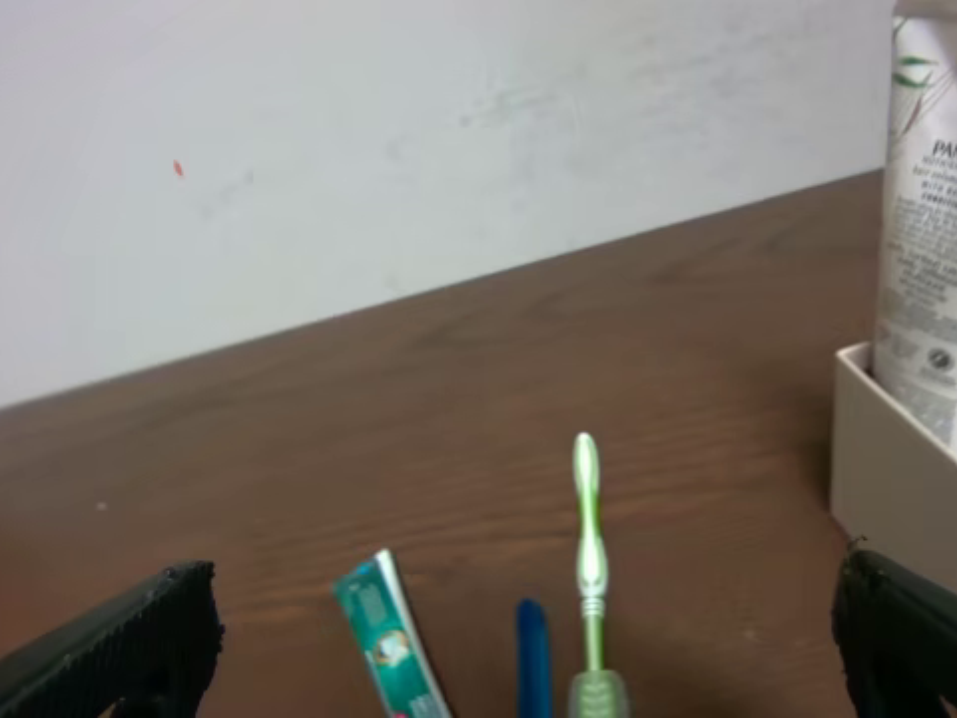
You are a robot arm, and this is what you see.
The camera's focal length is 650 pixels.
Laterally, the green toothbrush at (591, 689) lies away from the gripper tips by 1.2 inches to the right.
In camera coordinates, the green toothbrush at (591, 689) has a depth of 9.5 inches.
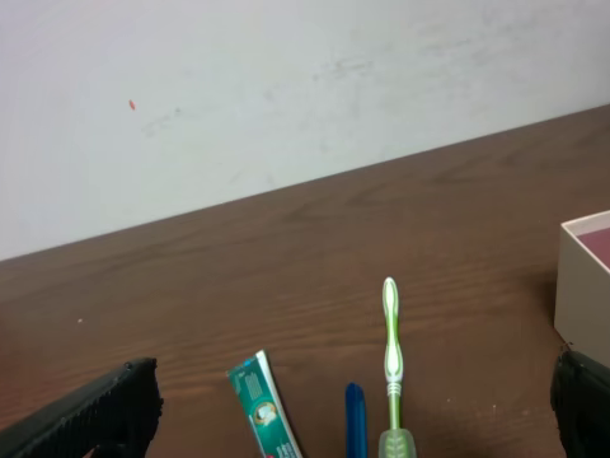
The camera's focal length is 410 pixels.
Laterally, the green toothbrush at (397, 437) lies away from the gripper tips by 1.2 inches to the right.
In camera coordinates, the green toothbrush at (397, 437) has a depth of 9.5 inches.
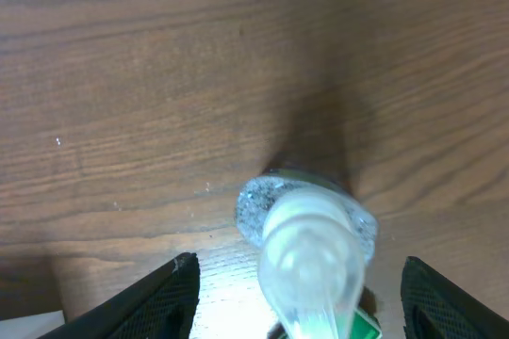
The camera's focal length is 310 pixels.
Laterally, the green packet at (368, 324) lies away from the gripper tips by 2.2 inches to the right.
In camera coordinates, the green packet at (368, 324) has a depth of 9.6 inches.
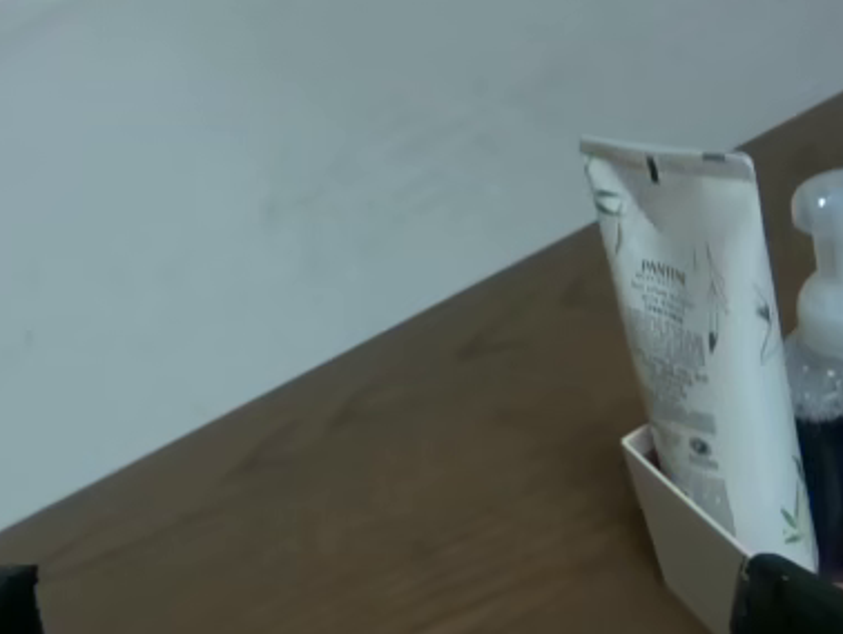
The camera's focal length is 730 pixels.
Laterally, the white tube at (676, 195) lies away from the gripper tips by 3.5 inches to the right.
In camera coordinates, the white tube at (676, 195) has a depth of 8.3 inches.
